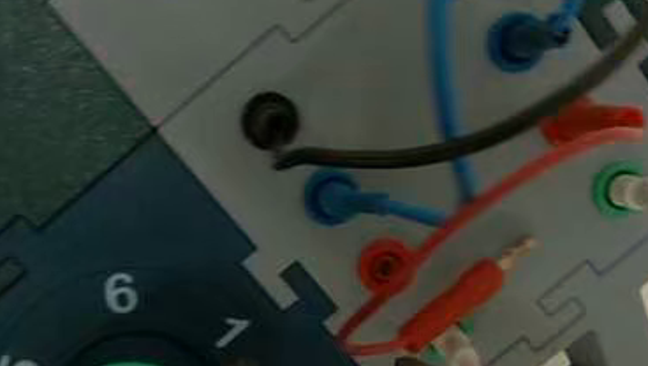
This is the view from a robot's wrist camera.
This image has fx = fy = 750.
### Tell me how far it is between the spot at column 446, row 303 and the open red socket at pixel column 382, row 263. (in cm)
1.8 cm

### Find the depth of the spot at column 611, row 78.
a: 7.4 cm b: 18.7 cm c: 11.8 cm d: 29.6 cm
b

### Give me the direct distance from the spot at column 611, row 284 to the spot at column 527, row 206.
a: 1.1 cm b: 5.2 cm c: 1.9 cm d: 3.1 cm
d

### What is the distance between the camera and the open red socket at pixel column 382, row 263?
a: 18.5 cm b: 10.7 cm
a

### Please verify whether the lens is less than 8 cm from the spot at column 446, row 303.
a: No b: Yes
a

### I'd like the distance from the camera to the spot at column 571, row 78.
a: 27.1 cm b: 39.4 cm c: 18.6 cm
c

### Depth to the spot at column 192, row 187, please.
a: 44.2 cm b: 28.0 cm c: 17.7 cm d: 69.8 cm
c

